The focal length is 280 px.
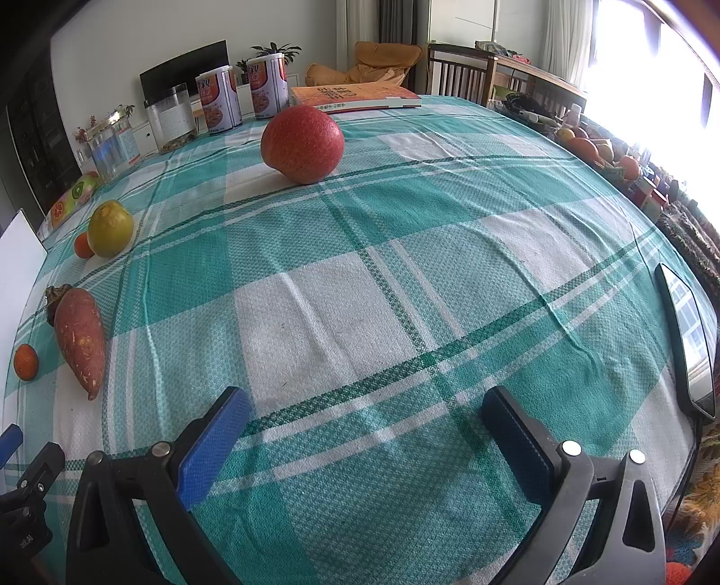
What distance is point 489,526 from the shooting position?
7.5 cm

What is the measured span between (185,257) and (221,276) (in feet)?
0.141

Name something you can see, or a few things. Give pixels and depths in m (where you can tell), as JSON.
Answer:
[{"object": "sweet potato", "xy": [81, 338]}, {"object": "apple", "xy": [302, 144], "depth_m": 0.169}, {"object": "phone", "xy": [688, 338]}]

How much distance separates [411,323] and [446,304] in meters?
0.022

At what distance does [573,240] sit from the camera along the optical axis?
17.6 centimetres

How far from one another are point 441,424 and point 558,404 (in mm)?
61

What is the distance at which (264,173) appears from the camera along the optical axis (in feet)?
0.753

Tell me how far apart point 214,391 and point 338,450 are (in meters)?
0.062

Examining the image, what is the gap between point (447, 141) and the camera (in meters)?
0.275

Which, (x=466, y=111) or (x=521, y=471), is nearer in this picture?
(x=521, y=471)

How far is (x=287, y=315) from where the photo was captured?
5.29 inches

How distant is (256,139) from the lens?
0.298 m

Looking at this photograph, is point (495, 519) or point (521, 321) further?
point (521, 321)

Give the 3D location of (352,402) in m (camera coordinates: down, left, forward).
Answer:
(0.038, 0.005, 0.110)

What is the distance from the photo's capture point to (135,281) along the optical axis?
0.496ft

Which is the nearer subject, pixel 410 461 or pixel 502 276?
pixel 410 461

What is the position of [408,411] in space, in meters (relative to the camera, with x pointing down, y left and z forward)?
(0.041, -0.018, 0.107)

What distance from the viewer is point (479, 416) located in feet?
0.341
